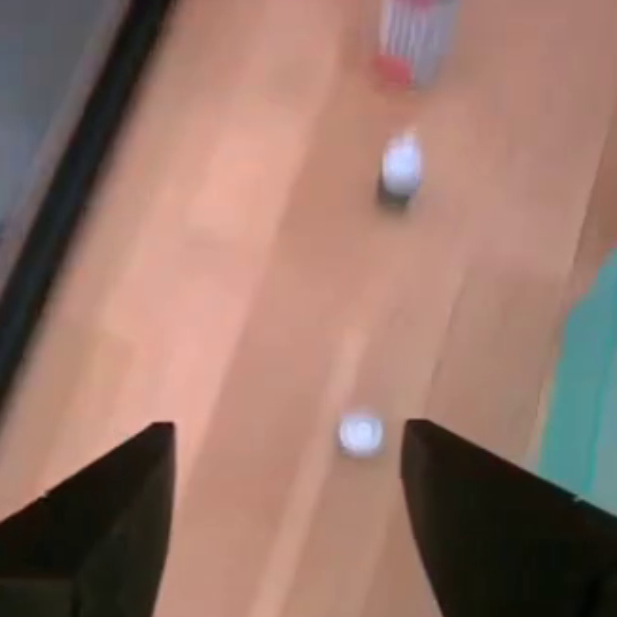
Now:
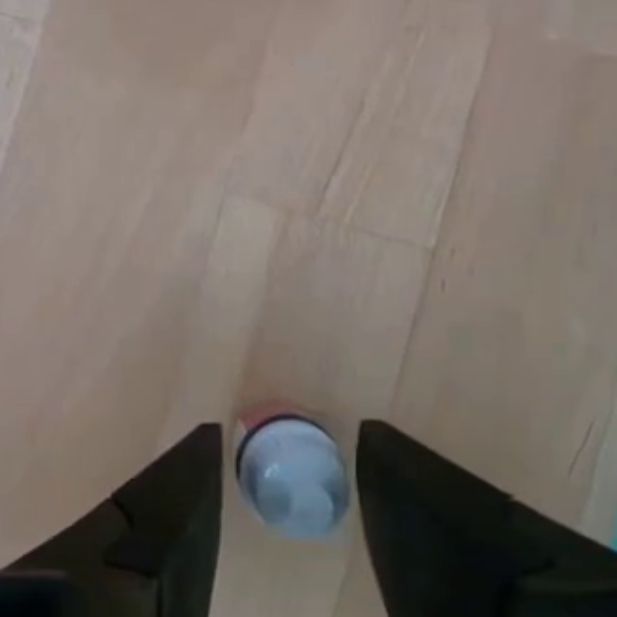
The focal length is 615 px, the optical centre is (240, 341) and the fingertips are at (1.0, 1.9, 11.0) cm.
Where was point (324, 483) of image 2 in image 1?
[379, 439]
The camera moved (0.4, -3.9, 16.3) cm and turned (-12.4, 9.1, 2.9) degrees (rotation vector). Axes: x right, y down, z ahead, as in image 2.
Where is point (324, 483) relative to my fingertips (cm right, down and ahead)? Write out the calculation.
Match in image 1: (379, 439)
Lens distortion: small
Without the rotation = (379, 439) rotated by (12.4, -9.1, -2.9) degrees = (279, 300)
Disparity in y = 300 - 483 = -183 px
Pixels from centre = 300 - 341 = -41 px
Depth = (focal length · move down - pixels from centre · move ahead) / disparity = (615 · (-3.9) - (-41) · 16.3) / (-183) = (-2398.5 - (-668.3)) / (-183) = -1730.2 / (-183) = 9.5 cm
Right of the camera = (x - centre x) · depth / focal length = (324 - 240) · 9.5 / 615 = 1.3 cm
Down from the camera = (y - centre y) · depth / focal length = (483 - 341) · 9.5 / 615 = 2.2 cm
From the fingertips = (right, down, depth) - fingertips = (1.3, 2.2, 9.5) - (1.0, 1.9, 11.0) = (0.3, 0.3, -1.5) cm
If I closed now, would that point be between the fingertips? yes
